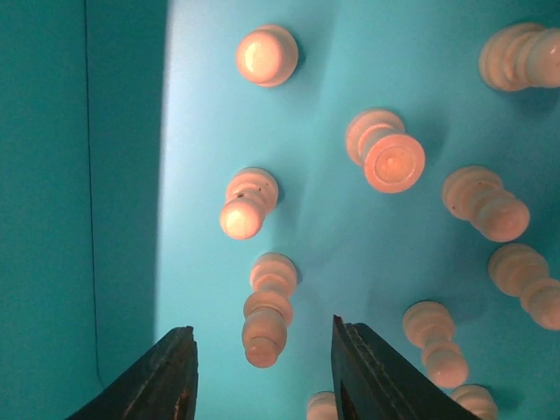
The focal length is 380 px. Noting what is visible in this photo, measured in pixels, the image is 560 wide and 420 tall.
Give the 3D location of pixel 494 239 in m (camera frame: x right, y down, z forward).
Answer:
(0.053, 0.007, 0.095)

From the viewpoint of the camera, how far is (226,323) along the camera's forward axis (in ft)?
0.470

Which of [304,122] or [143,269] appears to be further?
[143,269]

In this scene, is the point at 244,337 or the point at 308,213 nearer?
the point at 244,337

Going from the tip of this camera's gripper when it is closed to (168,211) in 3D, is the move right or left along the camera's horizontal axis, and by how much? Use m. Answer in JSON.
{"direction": "left", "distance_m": 0.036}

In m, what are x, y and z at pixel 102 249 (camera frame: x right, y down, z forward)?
(-0.065, 0.015, 0.135)

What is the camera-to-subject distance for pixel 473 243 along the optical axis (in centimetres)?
12.4

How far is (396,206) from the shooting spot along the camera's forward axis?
0.397 ft

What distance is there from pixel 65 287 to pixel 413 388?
110 mm

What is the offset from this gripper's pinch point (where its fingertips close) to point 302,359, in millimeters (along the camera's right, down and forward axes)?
(11, 24, 52)

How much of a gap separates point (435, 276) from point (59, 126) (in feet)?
0.416

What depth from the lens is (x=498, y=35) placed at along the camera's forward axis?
0.322 ft

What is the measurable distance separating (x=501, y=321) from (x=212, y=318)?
0.342 feet

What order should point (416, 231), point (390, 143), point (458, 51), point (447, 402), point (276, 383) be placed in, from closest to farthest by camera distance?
point (447, 402) → point (390, 143) → point (458, 51) → point (416, 231) → point (276, 383)

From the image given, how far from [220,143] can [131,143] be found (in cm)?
3.0

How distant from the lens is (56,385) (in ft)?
0.406

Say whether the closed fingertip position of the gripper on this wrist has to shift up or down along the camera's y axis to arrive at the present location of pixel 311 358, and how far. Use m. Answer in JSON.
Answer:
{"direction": "down", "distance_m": 0.023}

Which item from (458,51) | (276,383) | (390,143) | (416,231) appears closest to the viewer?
(390,143)

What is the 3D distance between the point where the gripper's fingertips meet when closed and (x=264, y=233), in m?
0.043

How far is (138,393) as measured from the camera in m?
0.060

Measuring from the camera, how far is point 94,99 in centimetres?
11.5

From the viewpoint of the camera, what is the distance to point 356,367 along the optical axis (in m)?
0.076

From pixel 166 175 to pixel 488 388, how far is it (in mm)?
143

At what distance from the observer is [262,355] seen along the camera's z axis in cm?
9.0

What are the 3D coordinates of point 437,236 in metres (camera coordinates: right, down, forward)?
(0.051, 0.009, 0.124)

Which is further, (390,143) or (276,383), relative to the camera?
(276,383)

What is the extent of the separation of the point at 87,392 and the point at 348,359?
0.406 feet
